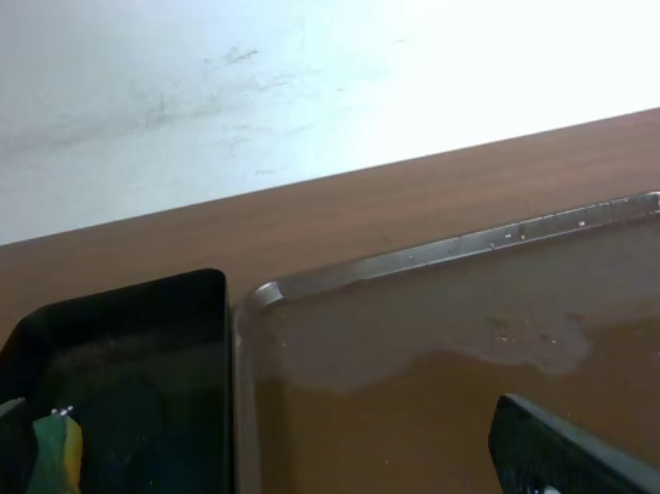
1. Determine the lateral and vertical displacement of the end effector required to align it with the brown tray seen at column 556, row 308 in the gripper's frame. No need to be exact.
205 millimeters right / 103 millimeters down
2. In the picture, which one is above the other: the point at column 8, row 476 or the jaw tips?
the jaw tips
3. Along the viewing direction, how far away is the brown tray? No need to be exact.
approximately 326 millimeters
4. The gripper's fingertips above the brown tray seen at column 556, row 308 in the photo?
no
